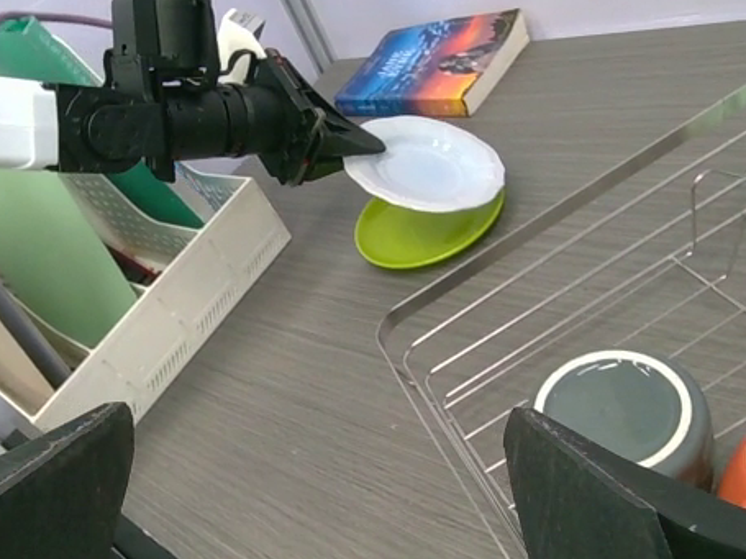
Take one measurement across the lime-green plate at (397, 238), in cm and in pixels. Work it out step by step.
Real size ≈ 13.6 cm
Edge pixels: (354, 236), (489, 228)
Size in pixels = √((489 − 354)² + (236 − 228)²) = 135 px
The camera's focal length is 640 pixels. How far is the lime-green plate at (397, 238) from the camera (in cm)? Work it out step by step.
Depth = focal length × real size ÷ size in pixels = 640 × 13.6 ÷ 135 = 64.5 cm
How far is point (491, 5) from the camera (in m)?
0.772
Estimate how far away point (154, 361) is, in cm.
63.8
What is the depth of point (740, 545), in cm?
7.2
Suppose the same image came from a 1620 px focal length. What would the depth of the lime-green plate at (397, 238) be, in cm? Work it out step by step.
Depth = focal length × real size ÷ size in pixels = 1620 × 13.6 ÷ 135 = 163.2 cm
